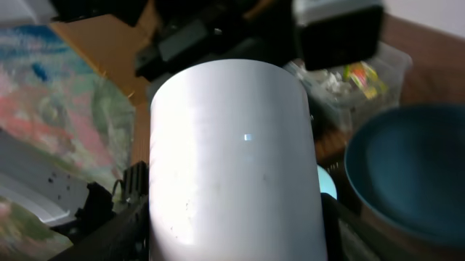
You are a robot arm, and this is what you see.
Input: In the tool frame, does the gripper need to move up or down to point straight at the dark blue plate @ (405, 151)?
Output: Go down.
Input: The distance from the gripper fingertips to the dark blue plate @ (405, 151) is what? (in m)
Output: 0.373 meters in a straight line.
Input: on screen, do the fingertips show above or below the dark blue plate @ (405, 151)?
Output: In the picture, the fingertips are below the dark blue plate @ (405, 151).
